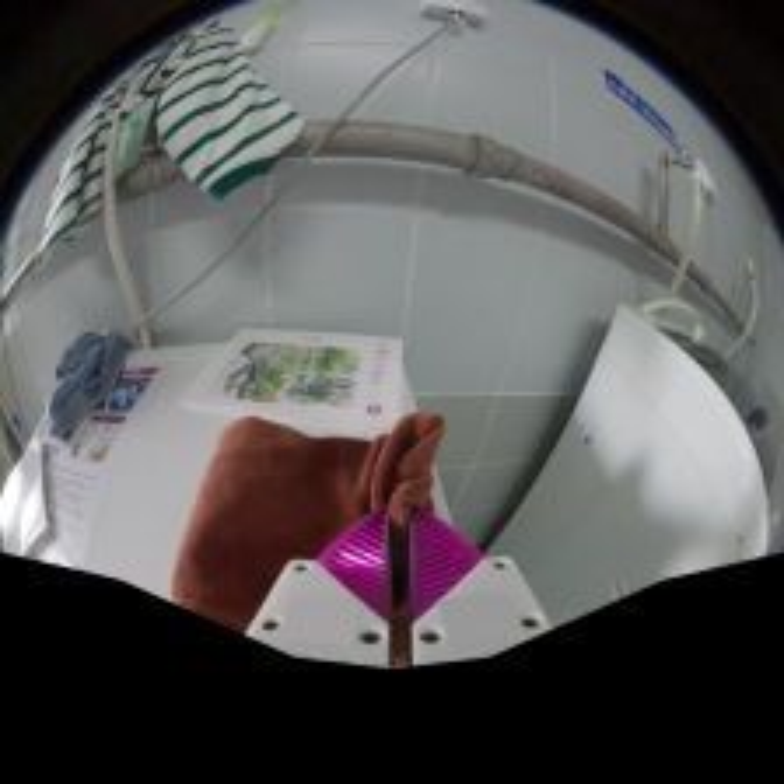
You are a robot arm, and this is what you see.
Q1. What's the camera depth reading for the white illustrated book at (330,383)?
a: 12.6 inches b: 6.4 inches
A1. a

